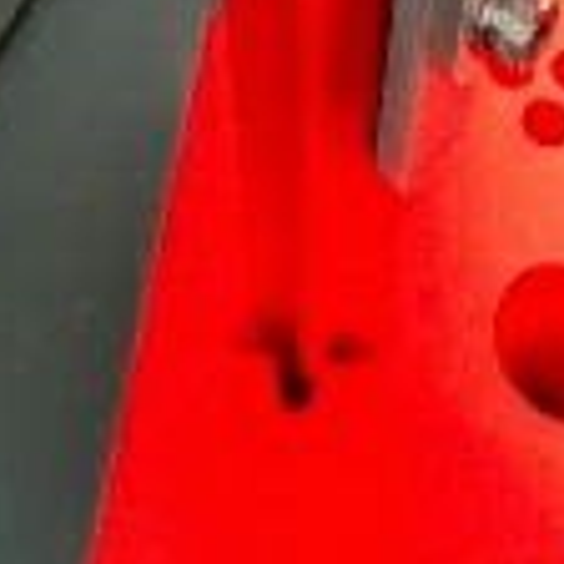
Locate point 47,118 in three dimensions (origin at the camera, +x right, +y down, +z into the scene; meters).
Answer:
(-0.093, -0.049, 0.310)

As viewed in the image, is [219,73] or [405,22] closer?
[405,22]

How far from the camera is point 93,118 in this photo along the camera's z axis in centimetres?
30.9

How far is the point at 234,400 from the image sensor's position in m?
0.196

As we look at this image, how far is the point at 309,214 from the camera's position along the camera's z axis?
0.145m

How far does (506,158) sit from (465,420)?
66 mm

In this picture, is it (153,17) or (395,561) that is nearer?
(395,561)

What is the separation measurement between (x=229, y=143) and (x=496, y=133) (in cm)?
7.9

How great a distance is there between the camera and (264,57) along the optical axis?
129 millimetres

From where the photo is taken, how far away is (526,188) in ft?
0.725

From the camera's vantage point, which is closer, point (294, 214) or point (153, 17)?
point (294, 214)

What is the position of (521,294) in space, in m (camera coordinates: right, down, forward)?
(0.064, 0.002, 0.212)

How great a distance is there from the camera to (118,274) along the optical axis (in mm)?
275

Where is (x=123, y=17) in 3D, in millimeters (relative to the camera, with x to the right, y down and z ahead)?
(-68, -85, 335)

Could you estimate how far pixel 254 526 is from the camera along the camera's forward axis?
182 mm

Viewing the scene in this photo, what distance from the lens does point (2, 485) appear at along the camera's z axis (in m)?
0.242

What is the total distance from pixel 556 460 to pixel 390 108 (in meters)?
0.093

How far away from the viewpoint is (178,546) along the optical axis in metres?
0.180

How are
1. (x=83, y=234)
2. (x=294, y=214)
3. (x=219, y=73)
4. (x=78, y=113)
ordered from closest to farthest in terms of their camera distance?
(x=294, y=214), (x=219, y=73), (x=83, y=234), (x=78, y=113)

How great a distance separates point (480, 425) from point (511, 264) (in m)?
0.038

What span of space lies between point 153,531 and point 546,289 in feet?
0.371

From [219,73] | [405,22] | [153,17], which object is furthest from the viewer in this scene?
[153,17]

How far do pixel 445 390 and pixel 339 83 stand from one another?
8.6 cm
